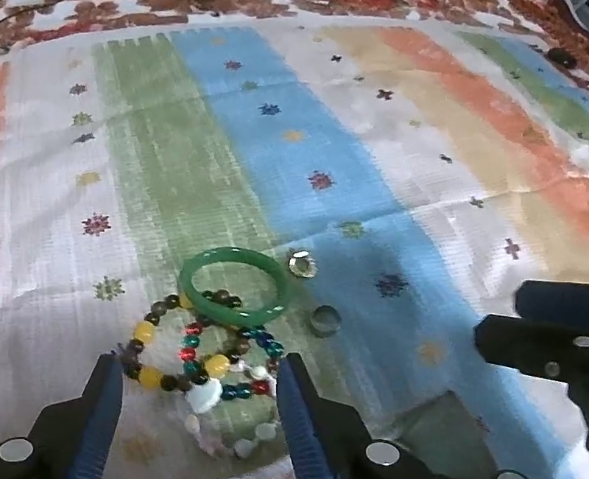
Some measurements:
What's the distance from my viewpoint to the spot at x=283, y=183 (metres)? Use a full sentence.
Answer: The spot at x=283, y=183 appears at a camera distance of 0.387 meters.
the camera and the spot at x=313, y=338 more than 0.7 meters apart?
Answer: no
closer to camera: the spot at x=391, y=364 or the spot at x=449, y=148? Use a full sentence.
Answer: In the comparison between the spot at x=391, y=364 and the spot at x=449, y=148, the closer to the camera is the spot at x=391, y=364.
